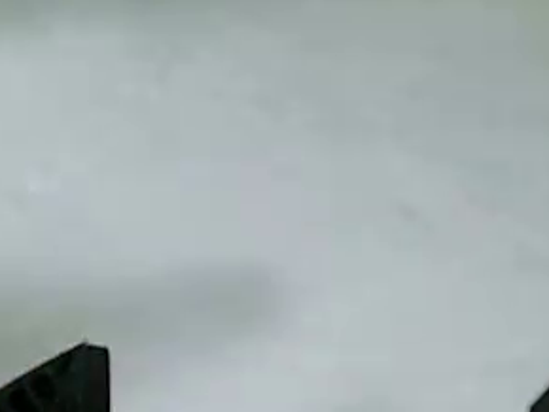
If you measured straight from the spot at pixel x=167, y=131 to the spot at pixel x=425, y=397 with a ruler, what would you get? Roughly is fine. Reply in plain English. Answer: Measured point to point, the spot at pixel x=167, y=131 and the spot at pixel x=425, y=397 are 8 centimetres apart.
Compare the depth of the spot at pixel x=443, y=274 and the spot at pixel x=40, y=155. Which is farther? Reply in plain English. Answer: Of the two, the spot at pixel x=443, y=274 and the spot at pixel x=40, y=155, the farther is the spot at pixel x=443, y=274.
distance camera the spot at pixel x=303, y=205
Roughly is fine. Reply in plain English. Answer: In camera coordinates, the spot at pixel x=303, y=205 has a depth of 15 centimetres.
Which would the camera see as farther away: the spot at pixel x=167, y=131 or the spot at pixel x=425, y=397? Reply in plain English. Answer: Looking at the spot at pixel x=167, y=131 and the spot at pixel x=425, y=397, the one further back is the spot at pixel x=425, y=397.
dist the spot at pixel x=443, y=274 to the spot at pixel x=207, y=68? Roughly is fine. Reply in plain English. Answer: As the crow flies, the spot at pixel x=443, y=274 to the spot at pixel x=207, y=68 is 6 centimetres.
Based on this photo, what's the distance between the spot at pixel x=277, y=331 and the spot at pixel x=40, y=155? Roughly is fine. Reply in plain English. Answer: The vector from the spot at pixel x=277, y=331 to the spot at pixel x=40, y=155 has a length of 6 centimetres.
